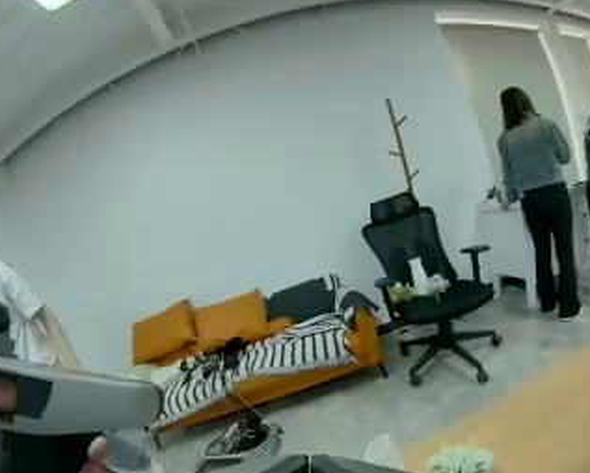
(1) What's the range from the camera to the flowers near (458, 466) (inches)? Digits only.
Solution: 14.1
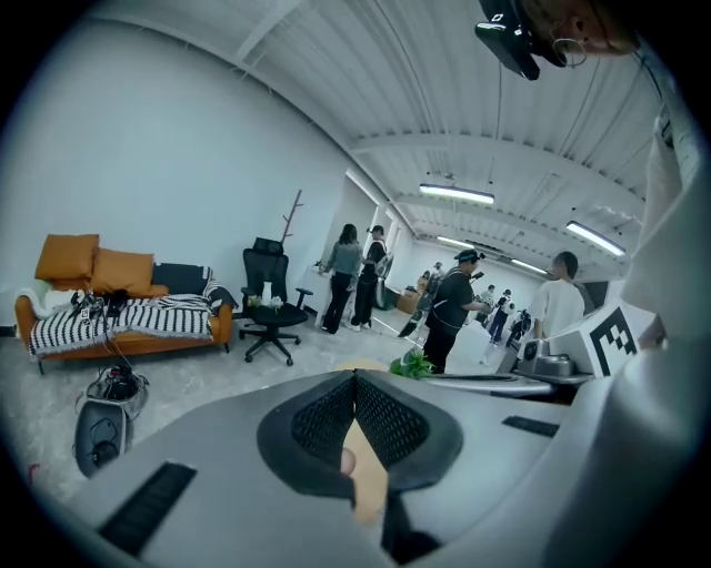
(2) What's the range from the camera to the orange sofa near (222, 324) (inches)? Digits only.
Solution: 44.9
